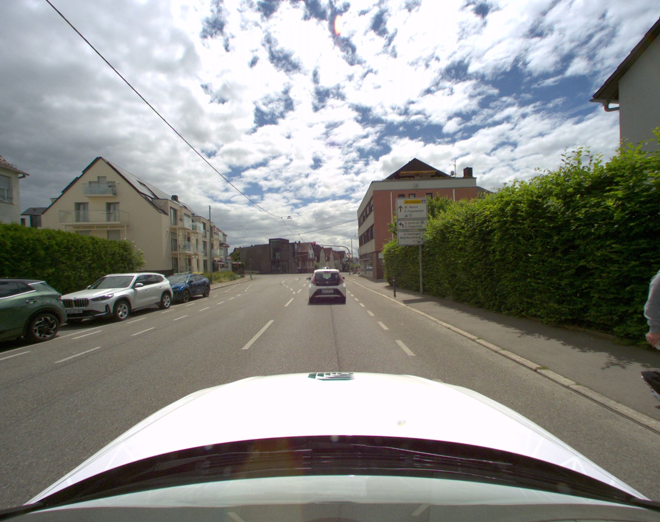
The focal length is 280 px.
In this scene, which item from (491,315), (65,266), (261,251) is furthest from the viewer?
(261,251)

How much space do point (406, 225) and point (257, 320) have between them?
8514 millimetres

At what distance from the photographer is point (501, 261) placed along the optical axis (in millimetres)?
7244

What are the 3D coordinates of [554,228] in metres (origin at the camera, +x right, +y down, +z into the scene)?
(4.59, -0.65, 5.74)

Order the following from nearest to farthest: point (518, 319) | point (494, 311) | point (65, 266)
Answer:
point (518, 319), point (494, 311), point (65, 266)

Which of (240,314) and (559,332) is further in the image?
(240,314)

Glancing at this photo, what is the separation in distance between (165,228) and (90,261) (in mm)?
17436

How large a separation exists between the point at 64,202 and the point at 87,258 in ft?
69.8

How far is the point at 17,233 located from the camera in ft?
32.1

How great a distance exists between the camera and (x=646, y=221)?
163 inches

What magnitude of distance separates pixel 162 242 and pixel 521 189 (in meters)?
30.5

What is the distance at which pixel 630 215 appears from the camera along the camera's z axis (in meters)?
4.41

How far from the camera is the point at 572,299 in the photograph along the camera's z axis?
5585 mm

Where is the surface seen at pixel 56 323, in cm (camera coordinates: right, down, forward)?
(-717, 161, 717)

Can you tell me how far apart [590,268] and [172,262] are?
3384 centimetres

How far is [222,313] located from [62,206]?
1144 inches

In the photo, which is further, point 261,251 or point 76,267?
point 261,251

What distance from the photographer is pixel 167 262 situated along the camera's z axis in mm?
29098

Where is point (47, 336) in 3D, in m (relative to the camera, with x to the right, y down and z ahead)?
(-7.10, 1.86, 6.86)

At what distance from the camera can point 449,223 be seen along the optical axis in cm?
986

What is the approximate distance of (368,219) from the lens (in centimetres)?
3428

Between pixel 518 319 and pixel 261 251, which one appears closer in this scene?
pixel 518 319

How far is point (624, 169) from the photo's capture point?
176 inches
